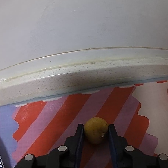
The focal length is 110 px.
To grasp the small brownish-green fruit at 96,132, the gripper must open about 2.4cm.
Depth comparison of the small brownish-green fruit at 96,132 and the patterned mat at 64,114: the farther is the patterned mat.
